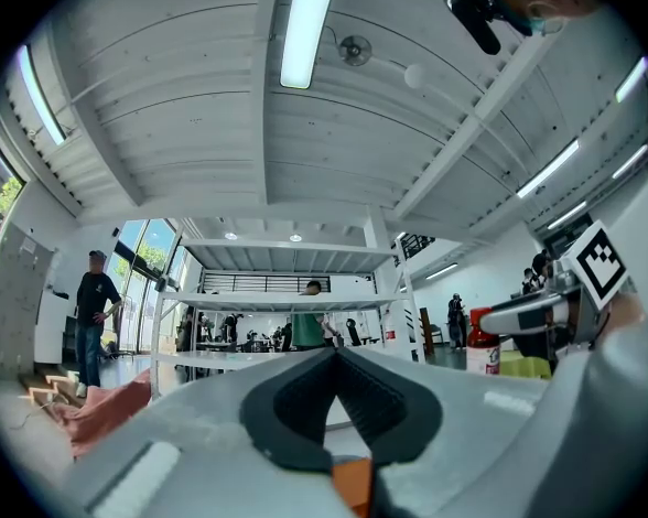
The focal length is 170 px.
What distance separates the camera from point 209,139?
3.956ft

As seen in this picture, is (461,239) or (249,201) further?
(461,239)

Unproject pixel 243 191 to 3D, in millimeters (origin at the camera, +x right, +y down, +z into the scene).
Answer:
(-999, -837, 1865)

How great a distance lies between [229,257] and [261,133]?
3.422ft

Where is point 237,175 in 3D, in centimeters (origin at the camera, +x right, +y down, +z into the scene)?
(-97.4, -93.7, 165.0)

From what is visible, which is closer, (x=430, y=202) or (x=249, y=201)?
(x=249, y=201)

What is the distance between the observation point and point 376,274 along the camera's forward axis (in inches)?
73.01

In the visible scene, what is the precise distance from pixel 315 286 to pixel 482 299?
418.6cm

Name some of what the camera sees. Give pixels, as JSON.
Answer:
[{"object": "box", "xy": [353, 485]}]

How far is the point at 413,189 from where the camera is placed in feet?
6.070

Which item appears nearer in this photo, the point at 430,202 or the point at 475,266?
the point at 430,202

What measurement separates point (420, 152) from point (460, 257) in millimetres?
3738

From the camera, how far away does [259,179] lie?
1520 mm

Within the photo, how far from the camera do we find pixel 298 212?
76.94 inches

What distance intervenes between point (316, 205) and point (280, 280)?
4752mm

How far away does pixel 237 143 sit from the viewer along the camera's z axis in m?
1.315

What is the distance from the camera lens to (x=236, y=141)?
1291 mm

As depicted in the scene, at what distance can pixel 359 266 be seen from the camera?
1683 millimetres
